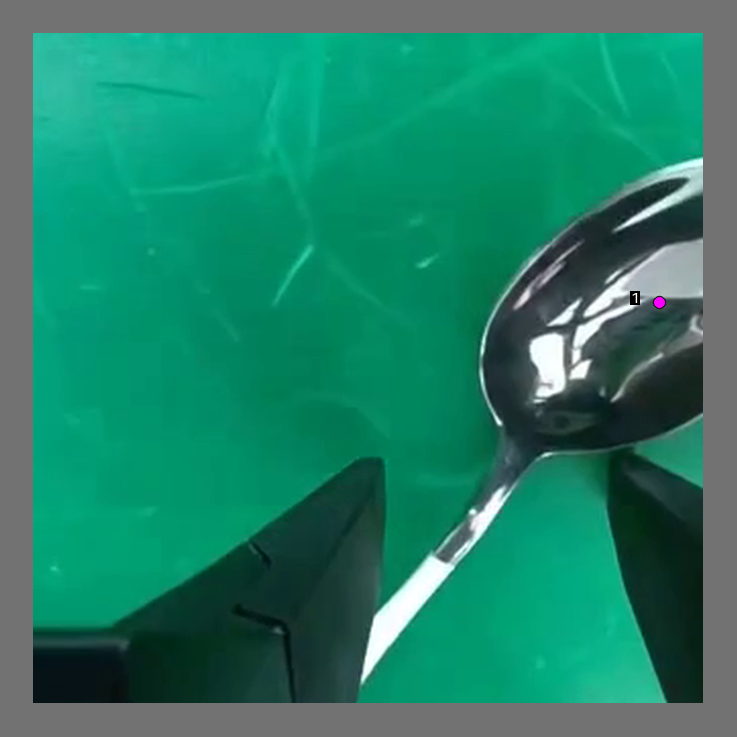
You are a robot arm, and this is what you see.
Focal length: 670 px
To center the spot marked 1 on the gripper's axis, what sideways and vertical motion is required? Centering the claw on the spot marked 1 means moving it 0.019 meters right and 0.033 meters up.
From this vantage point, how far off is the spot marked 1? The distance from the camera to the spot marked 1 comes out to 0.093 meters.
